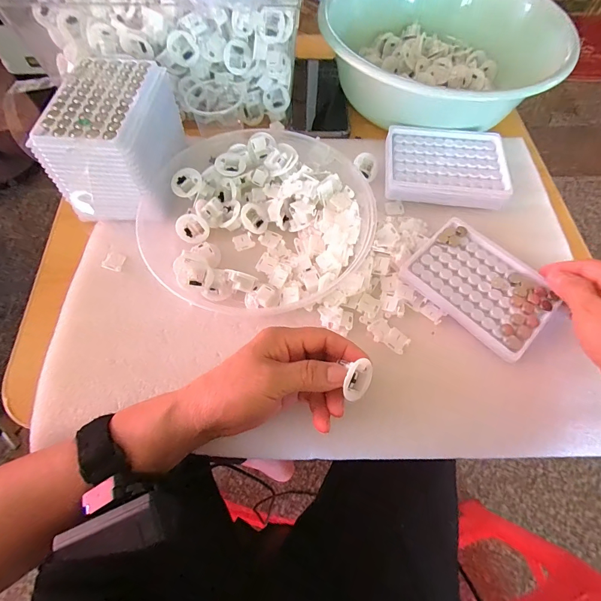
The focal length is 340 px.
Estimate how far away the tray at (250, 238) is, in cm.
36.1
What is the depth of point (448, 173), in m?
0.389
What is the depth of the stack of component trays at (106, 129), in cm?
36.0
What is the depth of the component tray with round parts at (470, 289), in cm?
33.4
